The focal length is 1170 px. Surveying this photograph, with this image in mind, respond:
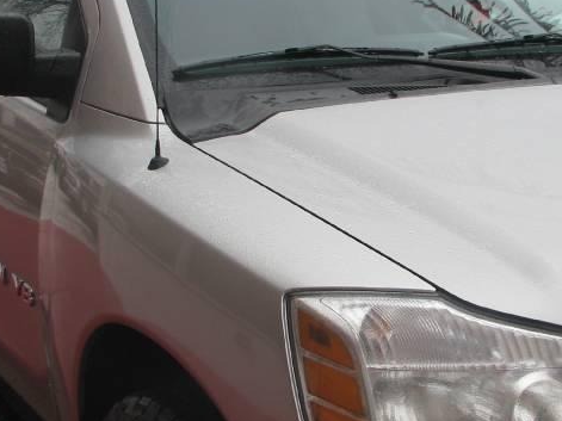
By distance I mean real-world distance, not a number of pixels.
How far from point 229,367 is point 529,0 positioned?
163cm

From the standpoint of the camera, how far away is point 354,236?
1939 mm

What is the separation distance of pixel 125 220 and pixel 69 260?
26 centimetres

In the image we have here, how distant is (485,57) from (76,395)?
4.11ft

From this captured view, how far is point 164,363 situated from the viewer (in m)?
2.29

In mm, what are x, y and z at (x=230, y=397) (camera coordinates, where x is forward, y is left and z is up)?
(1970, 83, -313)

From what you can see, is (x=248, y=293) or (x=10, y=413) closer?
(x=248, y=293)

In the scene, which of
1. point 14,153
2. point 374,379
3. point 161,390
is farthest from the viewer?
point 14,153

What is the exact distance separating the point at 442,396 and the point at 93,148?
1.07 metres

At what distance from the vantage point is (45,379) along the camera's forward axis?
9.09 ft

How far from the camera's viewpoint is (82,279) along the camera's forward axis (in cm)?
245

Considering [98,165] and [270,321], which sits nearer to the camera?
[270,321]

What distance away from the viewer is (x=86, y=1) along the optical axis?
8.88 feet

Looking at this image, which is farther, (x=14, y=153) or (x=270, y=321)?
(x=14, y=153)

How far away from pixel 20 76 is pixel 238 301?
0.92 meters

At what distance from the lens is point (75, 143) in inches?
102

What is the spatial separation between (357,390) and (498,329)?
9.2 inches

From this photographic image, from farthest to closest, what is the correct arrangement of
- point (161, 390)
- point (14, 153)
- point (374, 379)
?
point (14, 153) > point (161, 390) > point (374, 379)

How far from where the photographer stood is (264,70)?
264 centimetres

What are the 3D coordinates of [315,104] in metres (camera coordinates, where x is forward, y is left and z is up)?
(2.48, -0.07, 0.22)

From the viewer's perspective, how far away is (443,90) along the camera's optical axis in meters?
2.63

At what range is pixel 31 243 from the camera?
2.73 meters

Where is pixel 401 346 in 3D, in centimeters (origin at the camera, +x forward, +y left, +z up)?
(178, -18, -21)
